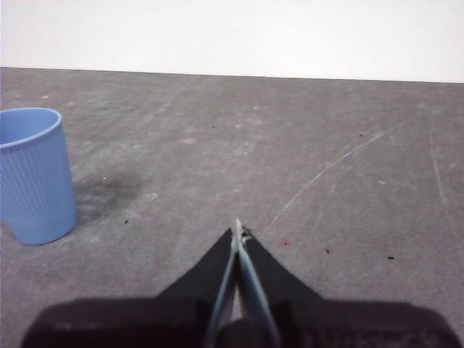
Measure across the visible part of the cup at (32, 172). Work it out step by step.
Real size ≈ 12.2 cm
Endpoints: (23, 108), (42, 243)
Size in pixels = √((42 - 23)² + (243 - 108)²) = 136 px
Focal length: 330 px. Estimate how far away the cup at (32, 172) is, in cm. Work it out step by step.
Distance = focal length · real size / size in pixels = 330 · 12.2 / 136 = 29.6 cm
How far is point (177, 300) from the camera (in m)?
0.06
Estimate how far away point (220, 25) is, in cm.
70.4
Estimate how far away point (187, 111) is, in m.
0.58
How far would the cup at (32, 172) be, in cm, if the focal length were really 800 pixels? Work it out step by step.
Distance = focal length · real size / size in pixels = 800 · 12.2 / 136 = 71.8 cm
